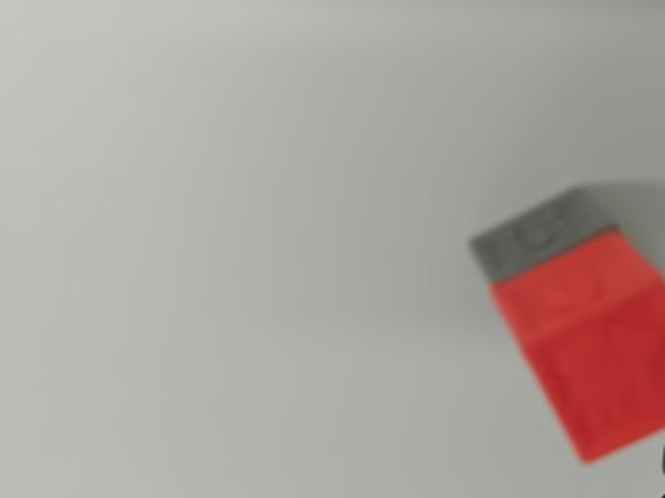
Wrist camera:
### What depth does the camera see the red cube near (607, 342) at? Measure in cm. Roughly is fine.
35 cm

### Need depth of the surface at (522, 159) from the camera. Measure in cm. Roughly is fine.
44 cm

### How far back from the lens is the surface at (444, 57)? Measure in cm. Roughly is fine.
42 cm

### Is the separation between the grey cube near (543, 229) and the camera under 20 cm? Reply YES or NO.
NO

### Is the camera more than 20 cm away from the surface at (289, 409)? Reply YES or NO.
YES

